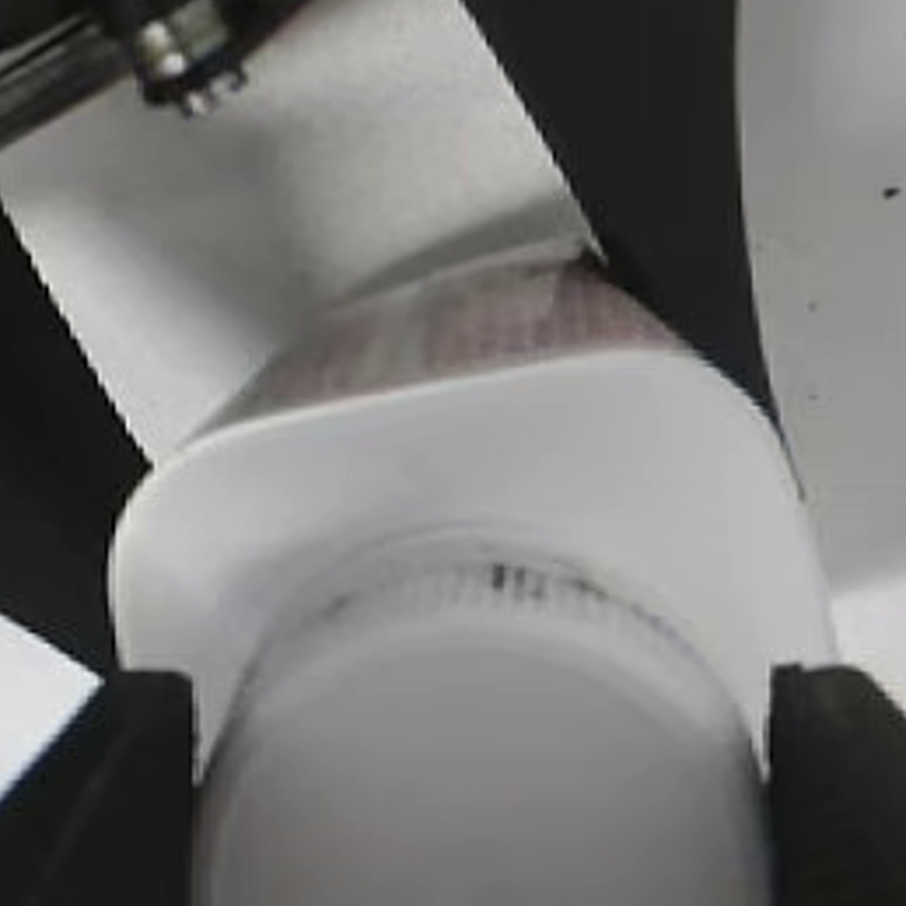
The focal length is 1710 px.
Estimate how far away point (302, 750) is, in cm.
10.0
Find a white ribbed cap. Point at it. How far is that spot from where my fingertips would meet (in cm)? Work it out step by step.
Where the fingertips would meet: at (487, 803), depth ≈ 12.1 cm
White ribbed cap: at (473, 876), depth ≈ 10.1 cm
Forward = object depth - fingertip depth = 10.1 - 12.1 = -2.0 cm
Right of the fingertips ≈ -0.1 cm
Down from the fingertips ≈ 0.0 cm
Distance = √(forward² + right² + down²) = √((-2.0)² + (-0.1)² + 0.0²) = 2.0 cm
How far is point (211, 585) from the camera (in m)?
0.126
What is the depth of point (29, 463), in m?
0.140
